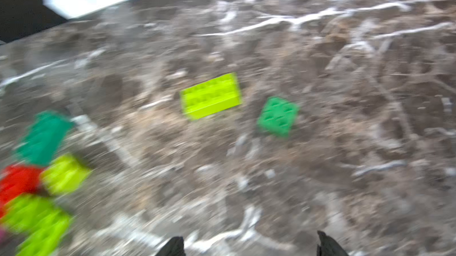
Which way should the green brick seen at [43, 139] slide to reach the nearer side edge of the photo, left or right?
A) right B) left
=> B)
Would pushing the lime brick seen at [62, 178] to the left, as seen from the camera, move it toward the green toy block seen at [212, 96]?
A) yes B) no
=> B)
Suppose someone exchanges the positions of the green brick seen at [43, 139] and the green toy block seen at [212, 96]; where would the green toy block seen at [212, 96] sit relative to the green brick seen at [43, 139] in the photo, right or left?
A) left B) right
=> A)
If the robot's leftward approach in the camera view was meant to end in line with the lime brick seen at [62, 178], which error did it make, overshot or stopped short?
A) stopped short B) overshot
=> A)
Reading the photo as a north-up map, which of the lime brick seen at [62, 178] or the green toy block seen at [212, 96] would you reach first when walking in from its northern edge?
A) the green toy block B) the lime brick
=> A)
